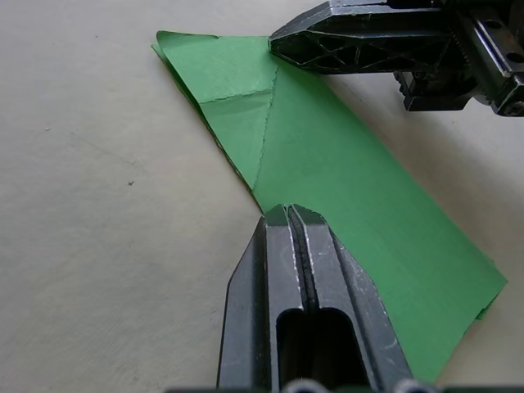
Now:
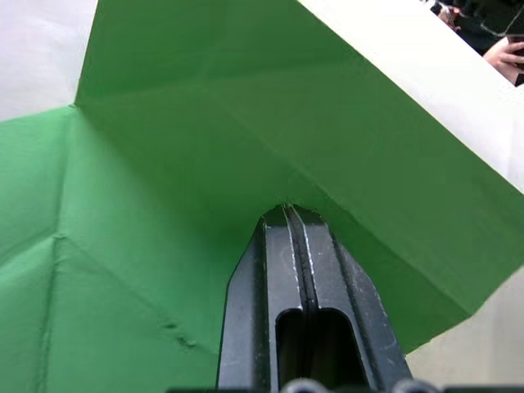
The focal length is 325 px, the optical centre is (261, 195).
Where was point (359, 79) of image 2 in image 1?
moved
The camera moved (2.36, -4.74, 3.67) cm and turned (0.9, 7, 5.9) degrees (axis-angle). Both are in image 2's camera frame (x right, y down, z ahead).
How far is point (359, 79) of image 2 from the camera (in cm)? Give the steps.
In image 1: it moved, so can't triangulate
Estimated depth ≈ 9.0 cm
